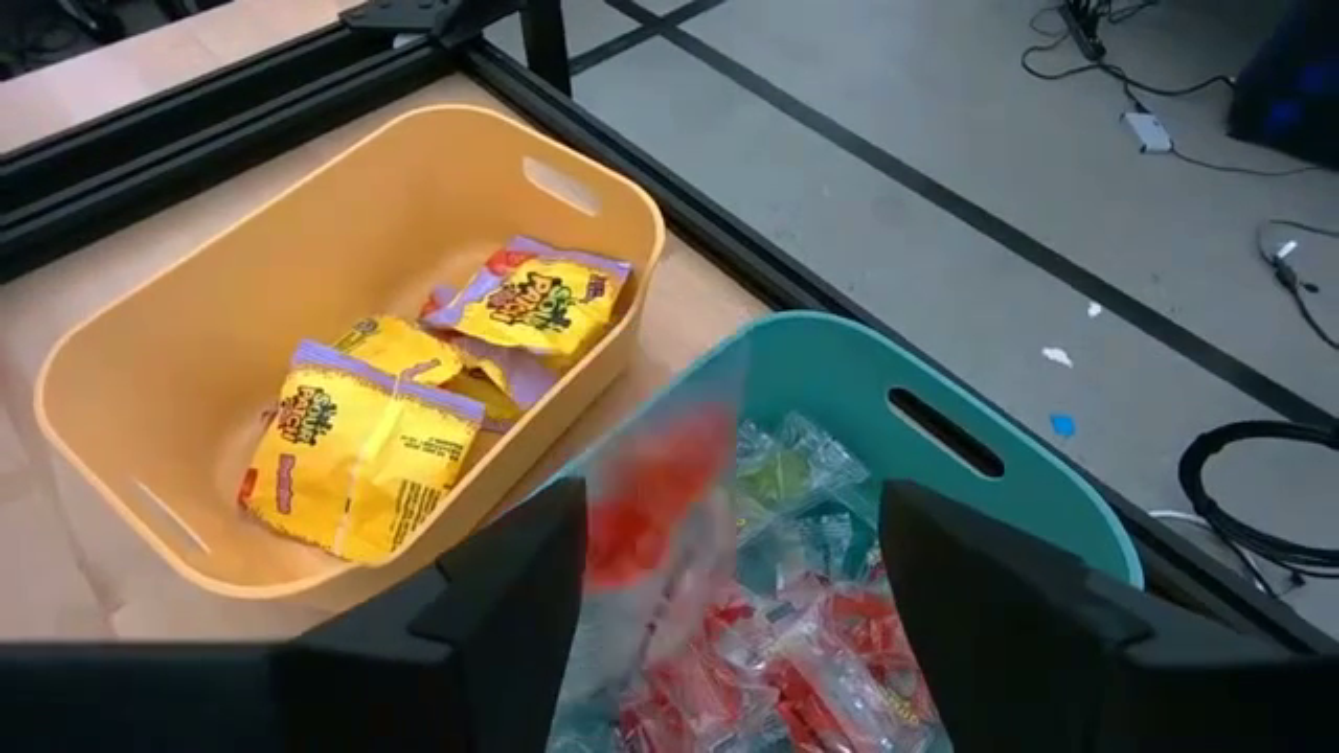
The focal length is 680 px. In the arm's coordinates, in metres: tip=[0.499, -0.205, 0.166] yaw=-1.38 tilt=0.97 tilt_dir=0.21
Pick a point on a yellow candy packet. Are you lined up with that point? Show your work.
Yellow candy packet: pixel (369, 431)
Where the gripper would land if lowered straight down: (718, 669)
Gap right in the image ≈ -0.133 m
Gap up in the image ≈ 0.088 m
Image right, in the arm's axes = (cos(yaw), sin(yaw)) = (cos(-1.38), sin(-1.38)) = (0.190, -0.982)
Image up, in the arm's axes = (-sin(yaw), cos(yaw)) = (0.982, 0.190)
Move = gap right × image right + gap up × image up = -0.133 × (0.190, -0.982) + 0.088 × (0.982, 0.190) = (0.061, 0.147) m
New position = tip + move = (0.499, -0.205) + (0.061, 0.147) = (0.560, -0.058) m
Length of the move = √(0.061² + 0.147²) = 0.159 m
Lined up (within 0.02 m)? 0.159 ≥ 0.02, so no
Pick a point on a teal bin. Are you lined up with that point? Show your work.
Teal bin: pixel (810, 364)
Where the gripper would land if lowered straight down: (718, 669)
Gap right in the image ≈ 0.038 m
Gap up in the image ≈ 0.104 m
Image right, in the arm's axes = (cos(yaw), sin(yaw)) = (cos(-1.38), sin(-1.38)) = (0.190, -0.982)
Image up, in the arm's axes = (-sin(yaw), cos(yaw)) = (0.982, 0.190)
Move = gap right × image right + gap up × image up = 0.038 × (0.190, -0.982) + 0.104 × (0.982, 0.190) = (0.109, -0.018) m
New position = tip + move = (0.499, -0.205) + (0.109, -0.018) = (0.608, -0.223) m
Length of the move = √(0.109² + (-0.018)²) = 0.110 m
Lined up (within 0.02 m)? 0.110 ≥ 0.02, so no
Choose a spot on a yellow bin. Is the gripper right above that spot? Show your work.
Yellow bin: pixel (160, 377)
Where the gripper would land if lowered straight down: (718, 669)
Gap right in the image ≈ -0.211 m
Gap up in the image ≈ 0.102 m
Image right, in the arm's axes = (cos(yaw), sin(yaw)) = (cos(-1.38), sin(-1.38)) = (0.190, -0.982)
Image up, in the arm's axes = (-sin(yaw), cos(yaw)) = (0.982, 0.190)
Move = gap right × image right + gap up × image up = -0.211 × (0.190, -0.982) + 0.102 × (0.982, 0.190) = (0.060, 0.227) m
New position = tip + move = (0.499, -0.205) + (0.060, 0.227) = (0.559, 0.022) m
Length of the move = √(0.060² + 0.227²) = 0.235 m
Lined up (within 0.02 m)? 0.235 ≥ 0.02, so no
